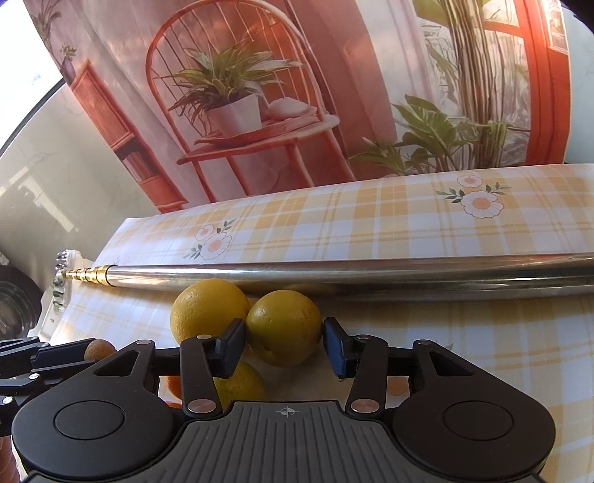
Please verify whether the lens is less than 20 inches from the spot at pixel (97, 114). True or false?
false
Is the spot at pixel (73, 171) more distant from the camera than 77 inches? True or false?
false
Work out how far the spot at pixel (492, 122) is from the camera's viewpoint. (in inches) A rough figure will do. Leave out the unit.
14
